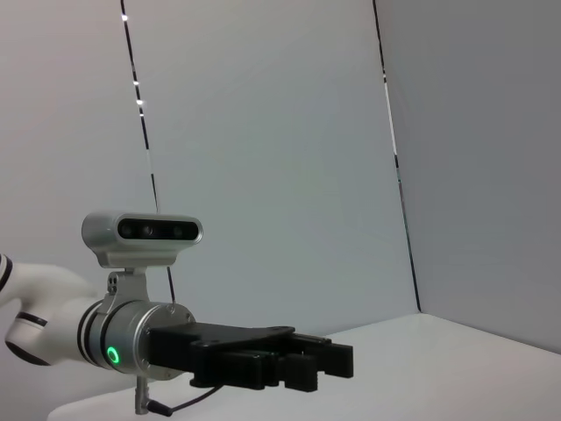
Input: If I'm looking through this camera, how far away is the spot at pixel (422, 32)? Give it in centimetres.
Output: roughly 77.8 cm
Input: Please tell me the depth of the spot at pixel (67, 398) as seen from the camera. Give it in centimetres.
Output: roughly 74.6 cm
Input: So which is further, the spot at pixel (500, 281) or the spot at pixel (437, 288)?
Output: the spot at pixel (437, 288)
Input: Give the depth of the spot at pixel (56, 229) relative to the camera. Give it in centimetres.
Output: roughly 76.2 cm
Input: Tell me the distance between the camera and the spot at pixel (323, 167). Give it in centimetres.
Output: roughly 87.0 cm
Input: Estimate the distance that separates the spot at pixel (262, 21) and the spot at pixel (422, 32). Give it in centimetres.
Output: roughly 24.6 cm
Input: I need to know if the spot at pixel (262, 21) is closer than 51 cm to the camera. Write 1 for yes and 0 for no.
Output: 0
